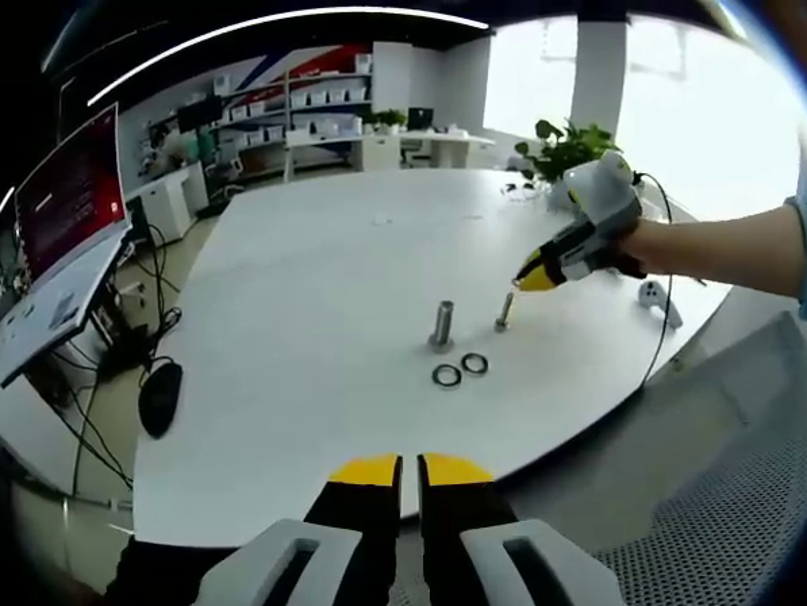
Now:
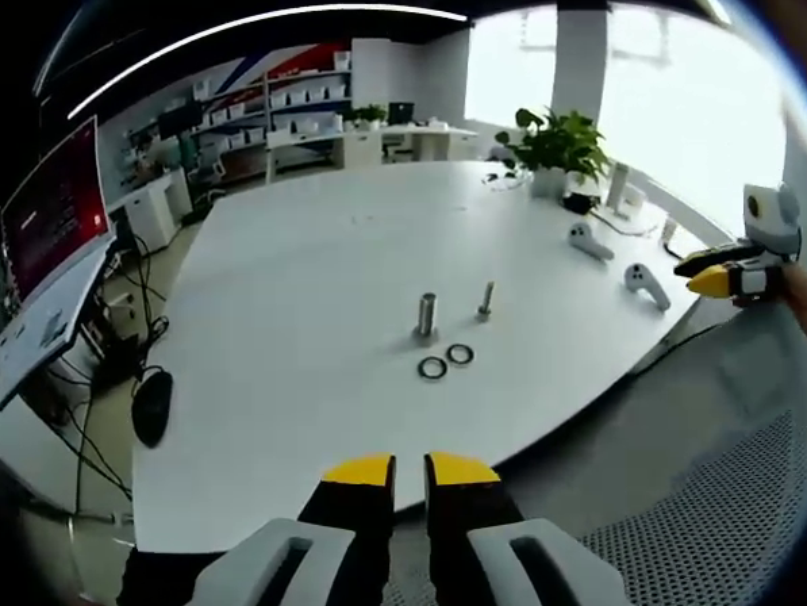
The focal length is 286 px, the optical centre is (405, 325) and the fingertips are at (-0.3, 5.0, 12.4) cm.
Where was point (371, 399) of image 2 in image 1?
[383, 403]
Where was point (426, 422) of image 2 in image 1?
[438, 428]
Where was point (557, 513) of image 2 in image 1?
[561, 525]
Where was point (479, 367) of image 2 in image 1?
[493, 377]
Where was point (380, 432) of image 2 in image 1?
[389, 433]
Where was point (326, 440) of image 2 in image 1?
[335, 441]
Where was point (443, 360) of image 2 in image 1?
[458, 369]
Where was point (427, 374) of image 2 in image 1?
[441, 381]
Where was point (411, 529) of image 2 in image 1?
[417, 532]
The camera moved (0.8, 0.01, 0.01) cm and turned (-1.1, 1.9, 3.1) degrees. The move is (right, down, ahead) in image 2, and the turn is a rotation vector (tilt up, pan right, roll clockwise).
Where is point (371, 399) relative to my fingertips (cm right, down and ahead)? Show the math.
In image 1: (383, 403)
Lens distortion: small
With the camera's turn undone = (383, 403) rotated by (1.1, -1.9, -3.1) degrees = (378, 399)
Parallax in x = 378 − 371 = 7 px, too small to triangulate
Estimated depth ≈ 30.4 cm
Right of the camera ≈ -3.7 cm
Down from the camera ≈ 8.1 cm
Offset = (right, down, depth) − fingertips = (-3.7, 8.1, 30.4) − (-0.3, 5.0, 12.4) = (-3.4, 3.1, 18.0) cm
If I closed now, would that point be between the fingertips? no
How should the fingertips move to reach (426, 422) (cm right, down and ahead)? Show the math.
In image 1: (438, 428)
Lens distortion: small
With the camera's turn undone = (438, 428) rotated by (1.1, -1.9, -3.1) degrees = (434, 420)
Parallax in x = 434 − 426 = 8 px, too small to triangulate
Estimated depth ≈ 28.5 cm
Right of the camera ≈ 2.2 cm
Down from the camera ≈ 10.1 cm
Offset = (right, down, depth) − fingertips = (2.2, 10.1, 28.5) − (-0.3, 5.0, 12.4) = (2.5, 5.1, 16.1) cm
If I closed now, would that point be between the fingertips? no
